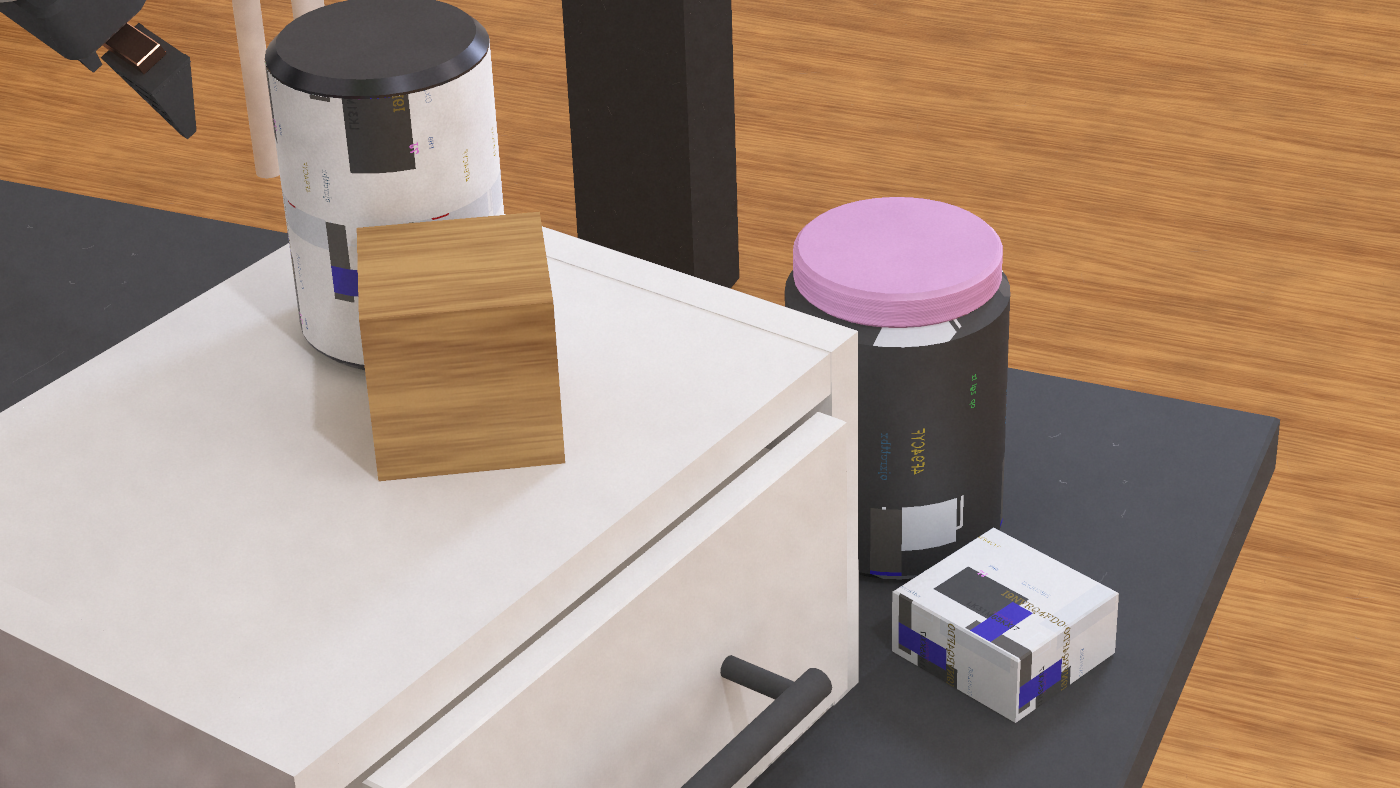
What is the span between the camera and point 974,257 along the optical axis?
38.67 inches

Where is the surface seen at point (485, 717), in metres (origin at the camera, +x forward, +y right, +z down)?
(0.754, -0.063, 0.094)

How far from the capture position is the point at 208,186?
271.8 centimetres

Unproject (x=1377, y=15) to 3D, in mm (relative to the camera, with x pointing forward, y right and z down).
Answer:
(2984, 782, -437)

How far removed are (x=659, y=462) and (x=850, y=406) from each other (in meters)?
0.10

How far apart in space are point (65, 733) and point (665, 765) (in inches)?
7.70

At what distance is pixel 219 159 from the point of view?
2.77 meters

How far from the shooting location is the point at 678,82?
90.28 inches

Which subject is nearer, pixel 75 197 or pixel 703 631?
pixel 703 631

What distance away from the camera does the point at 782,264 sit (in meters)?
2.54

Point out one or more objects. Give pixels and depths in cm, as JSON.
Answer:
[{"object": "can", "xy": [376, 141], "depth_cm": 83.1}, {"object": "cube", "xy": [459, 346], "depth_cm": 80.4}]

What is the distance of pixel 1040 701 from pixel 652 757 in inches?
7.30

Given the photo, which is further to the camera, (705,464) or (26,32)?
(26,32)

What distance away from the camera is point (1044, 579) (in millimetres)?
979

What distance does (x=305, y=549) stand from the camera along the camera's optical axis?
31.33 inches

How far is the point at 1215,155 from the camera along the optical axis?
2702mm

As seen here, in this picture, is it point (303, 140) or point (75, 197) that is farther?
point (75, 197)

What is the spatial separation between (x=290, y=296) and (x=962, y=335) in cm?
25.0
